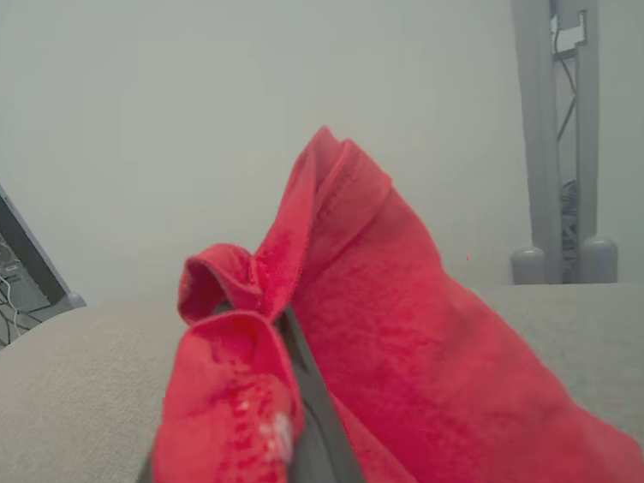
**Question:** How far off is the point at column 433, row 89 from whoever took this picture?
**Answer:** I'd say 0.547 m.

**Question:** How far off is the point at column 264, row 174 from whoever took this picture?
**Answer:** I'd say 0.667 m.

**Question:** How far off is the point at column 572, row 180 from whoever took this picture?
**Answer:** I'd say 0.561 m.

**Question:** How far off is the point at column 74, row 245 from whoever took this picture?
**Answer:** I'd say 0.894 m.

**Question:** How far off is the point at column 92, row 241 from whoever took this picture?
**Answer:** I'd say 0.871 m.

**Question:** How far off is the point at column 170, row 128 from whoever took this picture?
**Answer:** I'd say 0.678 m.

